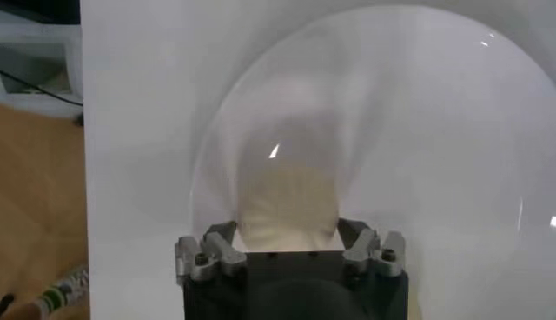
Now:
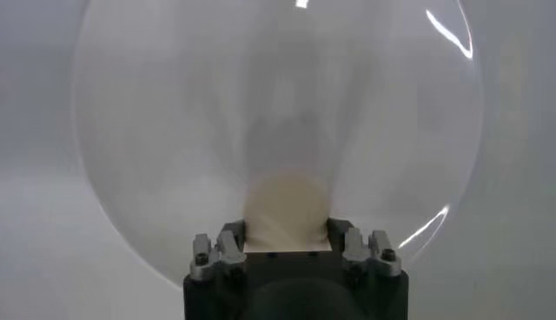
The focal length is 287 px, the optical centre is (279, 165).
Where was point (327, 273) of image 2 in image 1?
on the gripper
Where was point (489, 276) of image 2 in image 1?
out of view
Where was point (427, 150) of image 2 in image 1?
[515, 248]
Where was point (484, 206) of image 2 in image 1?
out of view
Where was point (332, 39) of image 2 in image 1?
[421, 140]
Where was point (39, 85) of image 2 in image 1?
[156, 183]
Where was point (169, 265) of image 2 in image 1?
out of view
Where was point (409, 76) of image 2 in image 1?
[498, 174]
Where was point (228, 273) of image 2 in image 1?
on the gripper
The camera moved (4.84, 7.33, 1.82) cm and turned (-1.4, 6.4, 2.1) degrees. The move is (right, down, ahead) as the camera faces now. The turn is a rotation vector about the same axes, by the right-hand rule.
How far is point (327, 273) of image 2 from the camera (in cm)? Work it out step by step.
Same point in image 1: it moves with the camera, so can't triangulate
Estimated depth: about 14.8 cm
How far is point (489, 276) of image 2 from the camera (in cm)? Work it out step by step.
Same point in image 1: out of view, so can't triangulate
Estimated depth: about 29.2 cm
